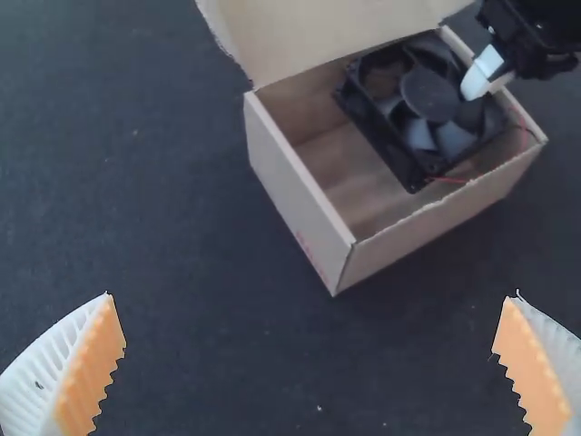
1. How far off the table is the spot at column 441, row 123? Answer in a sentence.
The spot at column 441, row 123 is 8.8 cm above the table.
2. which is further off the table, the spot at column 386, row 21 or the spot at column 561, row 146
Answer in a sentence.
The one that's higher is the spot at column 386, row 21.
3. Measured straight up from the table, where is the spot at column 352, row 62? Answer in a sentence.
Relative to the table, the height of the spot at column 352, row 62 is 8.6 cm.
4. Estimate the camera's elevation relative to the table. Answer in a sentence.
The lens's height over the table is 33.7 cm.
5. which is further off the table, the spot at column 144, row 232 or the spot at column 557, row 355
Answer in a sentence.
The one that's higher is the spot at column 557, row 355.
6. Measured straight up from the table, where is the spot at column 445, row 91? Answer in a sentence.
Relative to the table, the height of the spot at column 445, row 91 is 9.2 cm.
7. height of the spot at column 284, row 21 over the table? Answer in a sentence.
The spot at column 284, row 21 is 10.8 cm above the table.
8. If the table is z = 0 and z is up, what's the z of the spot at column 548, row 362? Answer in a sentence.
Measured up from the table, the spot at column 548, row 362 is at 24.2 cm.
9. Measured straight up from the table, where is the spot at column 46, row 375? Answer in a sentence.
Measured up from the table, the spot at column 46, row 375 is at 23.8 cm.
